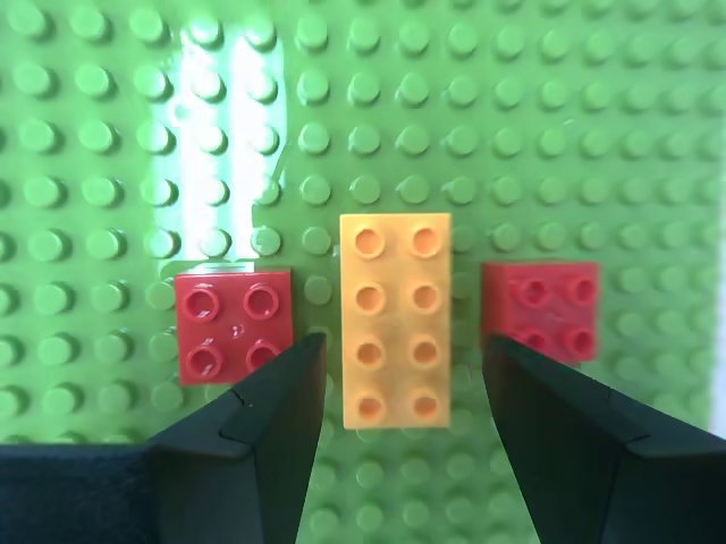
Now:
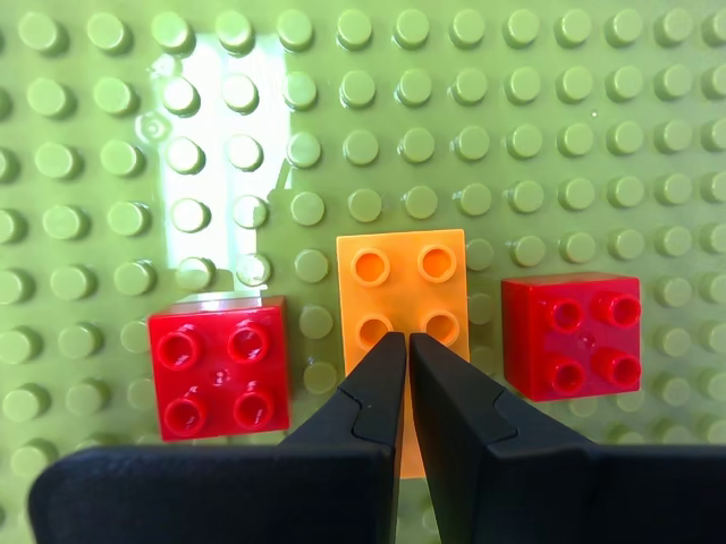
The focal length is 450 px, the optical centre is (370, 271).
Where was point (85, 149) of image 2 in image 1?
[123, 127]
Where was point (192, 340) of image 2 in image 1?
[213, 296]
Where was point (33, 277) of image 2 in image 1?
[71, 238]
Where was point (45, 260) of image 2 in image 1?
[82, 223]
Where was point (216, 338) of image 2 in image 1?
[233, 296]
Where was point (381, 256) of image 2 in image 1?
[378, 233]
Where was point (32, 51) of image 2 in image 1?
[80, 38]
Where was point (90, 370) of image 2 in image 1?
[116, 323]
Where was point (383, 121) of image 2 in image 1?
[385, 117]
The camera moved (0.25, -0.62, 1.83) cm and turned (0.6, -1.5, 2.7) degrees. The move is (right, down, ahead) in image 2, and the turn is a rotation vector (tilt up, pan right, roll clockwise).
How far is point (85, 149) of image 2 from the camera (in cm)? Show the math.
Same point in image 1: (123, 127)
Lens distortion: small
With the camera's turn undone = (123, 127) rotated by (-0.6, 1.5, -2.7) degrees = (133, 145)
Parallax in x = 133 - 85 = 48 px
Pixels from centre = 133 - 370 = -237 px
Depth = (focal length * move right - pixels from centre * move ahead) / parallax = (450 * 0.25 - (-237) * 1.83) / 48 = (112.5 - (-433.71)) / 48 = 546.21 / 48 = 11.4 cm
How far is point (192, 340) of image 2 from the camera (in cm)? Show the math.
Same point in image 1: (213, 296)
Lens distortion: small
With the camera's turn undone = (213, 296) rotated by (-0.6, 1.5, -2.7) degrees = (227, 308)
Parallax in x = 227 - 192 = 35 px
Pixels from centre = 227 - 370 = -143 px
Depth = (focal length * move right - pixels from centre * move ahead) / parallax = (450 * 0.25 - (-143) * 1.83) / 35 = (112.5 - (-261.69)) / 35 = 374.19 / 35 = 10.7 cm
